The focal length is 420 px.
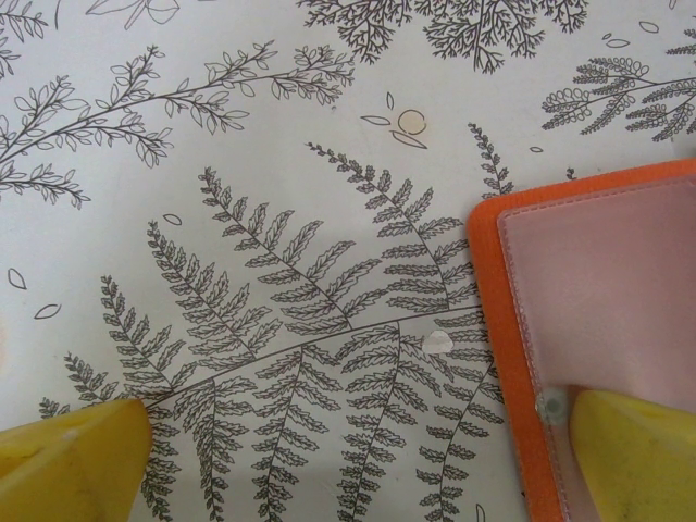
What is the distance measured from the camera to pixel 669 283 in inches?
4.10

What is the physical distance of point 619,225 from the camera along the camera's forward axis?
10.6 cm

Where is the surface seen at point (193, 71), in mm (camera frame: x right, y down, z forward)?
(-44, -53, 117)

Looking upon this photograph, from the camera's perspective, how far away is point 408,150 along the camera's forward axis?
112mm

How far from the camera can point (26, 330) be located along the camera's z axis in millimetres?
106

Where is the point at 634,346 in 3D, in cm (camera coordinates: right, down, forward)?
(7.0, 2.1, 10.3)

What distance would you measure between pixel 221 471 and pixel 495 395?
0.068 meters

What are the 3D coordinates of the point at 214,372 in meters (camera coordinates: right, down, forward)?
(-0.034, 0.027, 0.104)

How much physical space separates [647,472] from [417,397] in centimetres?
4.7

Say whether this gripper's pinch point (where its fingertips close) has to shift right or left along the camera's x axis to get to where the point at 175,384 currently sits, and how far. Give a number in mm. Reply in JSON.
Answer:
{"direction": "left", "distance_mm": 45}

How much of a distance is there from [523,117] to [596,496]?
3.58 inches

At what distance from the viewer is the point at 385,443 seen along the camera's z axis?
0.101m

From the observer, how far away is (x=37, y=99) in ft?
0.381

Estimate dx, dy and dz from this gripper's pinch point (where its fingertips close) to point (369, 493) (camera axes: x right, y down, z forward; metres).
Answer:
(0.002, 0.020, 0.006)

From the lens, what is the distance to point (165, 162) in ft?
0.370

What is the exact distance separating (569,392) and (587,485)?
0.067ft

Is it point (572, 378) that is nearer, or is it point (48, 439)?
point (48, 439)

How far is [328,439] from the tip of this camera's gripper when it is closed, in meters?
0.013

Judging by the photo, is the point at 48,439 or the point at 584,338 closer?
the point at 48,439

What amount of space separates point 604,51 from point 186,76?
116mm

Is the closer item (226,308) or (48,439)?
(48,439)

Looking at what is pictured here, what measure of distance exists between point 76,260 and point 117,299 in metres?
0.016

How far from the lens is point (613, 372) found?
102mm

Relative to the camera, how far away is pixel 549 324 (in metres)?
0.104

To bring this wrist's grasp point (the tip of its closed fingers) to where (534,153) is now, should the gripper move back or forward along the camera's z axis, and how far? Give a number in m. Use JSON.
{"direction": "forward", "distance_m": 0.018}
